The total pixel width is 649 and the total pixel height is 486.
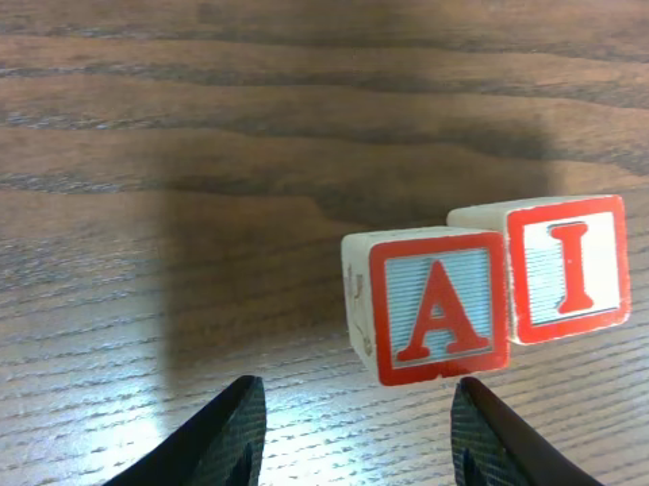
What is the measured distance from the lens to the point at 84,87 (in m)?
0.104

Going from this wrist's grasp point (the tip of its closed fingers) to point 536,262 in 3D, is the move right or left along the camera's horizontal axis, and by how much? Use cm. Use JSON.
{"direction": "right", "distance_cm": 3.9}

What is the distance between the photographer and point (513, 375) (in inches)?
4.92

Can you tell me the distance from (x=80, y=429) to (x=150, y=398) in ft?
0.056

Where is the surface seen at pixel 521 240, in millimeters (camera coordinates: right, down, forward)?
(41, 0, 90)

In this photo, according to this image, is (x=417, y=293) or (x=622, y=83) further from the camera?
(x=622, y=83)

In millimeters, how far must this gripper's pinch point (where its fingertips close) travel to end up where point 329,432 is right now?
29

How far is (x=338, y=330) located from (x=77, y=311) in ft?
0.206

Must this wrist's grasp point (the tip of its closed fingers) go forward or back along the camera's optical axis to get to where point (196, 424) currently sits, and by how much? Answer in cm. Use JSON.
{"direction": "back", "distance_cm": 2.3}

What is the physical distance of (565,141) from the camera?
0.122 m

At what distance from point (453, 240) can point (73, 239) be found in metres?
0.086

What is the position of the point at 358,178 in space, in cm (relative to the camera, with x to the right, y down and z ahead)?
(0.9, -1.7, 11.4)

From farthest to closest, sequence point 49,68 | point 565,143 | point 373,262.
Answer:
point 565,143, point 49,68, point 373,262

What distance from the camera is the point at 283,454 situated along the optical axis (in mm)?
116

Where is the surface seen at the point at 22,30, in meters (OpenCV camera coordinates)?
(-0.066, -0.047, 0.101)

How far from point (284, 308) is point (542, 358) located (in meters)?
0.078

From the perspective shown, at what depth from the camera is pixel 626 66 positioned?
0.406ft

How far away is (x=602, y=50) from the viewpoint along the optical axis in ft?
0.401

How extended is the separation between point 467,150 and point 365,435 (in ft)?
0.272

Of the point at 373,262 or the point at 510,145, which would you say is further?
the point at 510,145

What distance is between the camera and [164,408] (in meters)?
0.111

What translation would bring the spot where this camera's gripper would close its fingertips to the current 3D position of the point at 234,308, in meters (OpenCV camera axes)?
(-0.028, -0.017, 0.017)

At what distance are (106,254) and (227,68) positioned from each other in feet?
0.174

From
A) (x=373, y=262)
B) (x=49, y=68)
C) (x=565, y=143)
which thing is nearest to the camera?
(x=373, y=262)

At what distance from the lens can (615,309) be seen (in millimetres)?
95

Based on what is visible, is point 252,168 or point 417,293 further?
point 252,168

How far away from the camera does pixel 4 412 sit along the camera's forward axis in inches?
4.17
